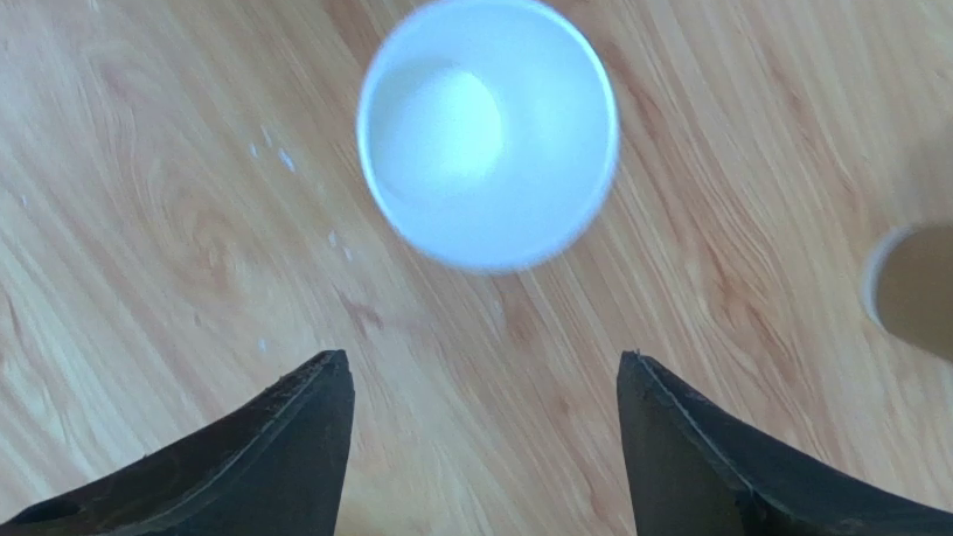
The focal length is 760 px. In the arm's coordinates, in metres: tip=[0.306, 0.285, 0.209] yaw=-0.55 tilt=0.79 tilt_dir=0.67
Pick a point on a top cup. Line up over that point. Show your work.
Top cup: pixel (489, 145)
Going straight down, the gripper lands at: (346, 256)
Gap right in the picture ≈ 0.063 m
Gap up in the picture ≈ 0.048 m
Picture right, in the arm's axes = (cos(yaw), sin(yaw)) = (cos(-0.55), sin(-0.55)) = (0.853, -0.523)
Picture up, in the arm's axes = (-sin(yaw), cos(yaw)) = (0.523, 0.853)
Move = gap right · picture right + gap up · picture up = 0.063 · (0.853, -0.523) + 0.048 · (0.523, 0.853) = (0.079, 0.008) m
Target = tip + move = (0.306, 0.285) + (0.079, 0.008) = (0.385, 0.293) m
Distance to move = √(0.079² + 0.008²) = 0.079 m
Already lined up (within 0.02 m)? 0.079 ≥ 0.02, so no
